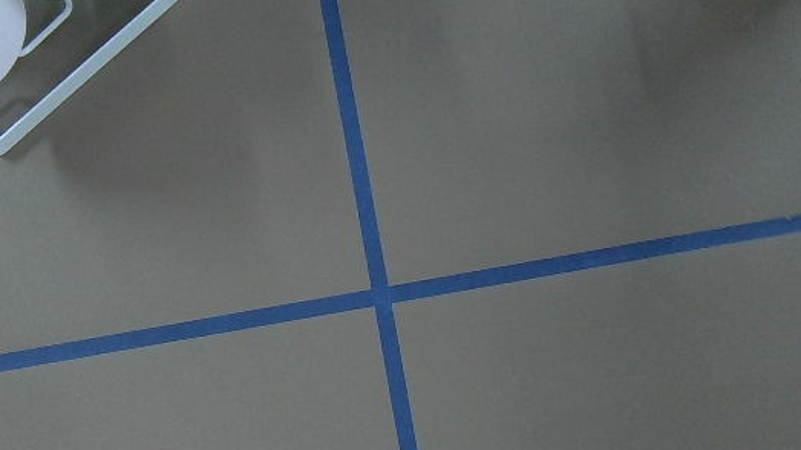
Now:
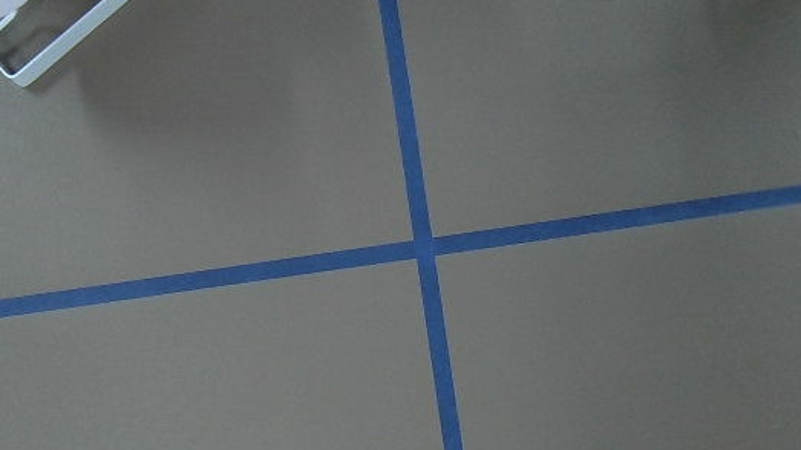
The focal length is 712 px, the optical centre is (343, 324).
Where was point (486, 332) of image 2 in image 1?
[442, 374]
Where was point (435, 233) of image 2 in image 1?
[391, 282]
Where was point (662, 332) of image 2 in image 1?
[609, 369]
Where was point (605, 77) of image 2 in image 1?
[546, 131]
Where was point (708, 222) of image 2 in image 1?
[648, 264]
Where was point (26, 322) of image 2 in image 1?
[5, 378]
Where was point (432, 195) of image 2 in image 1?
[387, 246]
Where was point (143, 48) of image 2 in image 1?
[111, 116]
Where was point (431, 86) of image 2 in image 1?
[382, 144]
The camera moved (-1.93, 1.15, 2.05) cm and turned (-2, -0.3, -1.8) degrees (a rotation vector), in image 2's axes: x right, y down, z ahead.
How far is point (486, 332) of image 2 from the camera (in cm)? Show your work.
Match in image 1: (442, 374)
Lens distortion: small
Corrected for the turn = (442, 374) rotated by (2, 0.3, 1.8) degrees = (444, 352)
Shift in x = 444 − 486 = -42 px
Pixels from centre = 444 − 343 = 101 px
Depth = (focal length × move right − pixels from centre × move ahead) ÷ shift = (712 × (-1.93) − 101 × 2.05) ÷ (-42) = (-1374.16 − 207.05) ÷ (-42) = -1581.21 ÷ (-42) = 37.6 cm
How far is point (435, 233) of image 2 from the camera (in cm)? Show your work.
Match in image 1: (391, 282)
Lens distortion: small
Corrected for the turn = (391, 282) rotated by (2, 0.3, 1.8) degrees = (397, 259)
Shift in x = 397 − 435 = -38 px
Pixels from centre = 397 − 343 = 54 px
Depth = (focal length × move right − pixels from centre × move ahead) ÷ shift = (712 × (-1.93) − 54 × 2.05) ÷ (-38) = (-1374.16 − 110.7) ÷ (-38) = -1484.86 ÷ (-38) = 39.1 cm
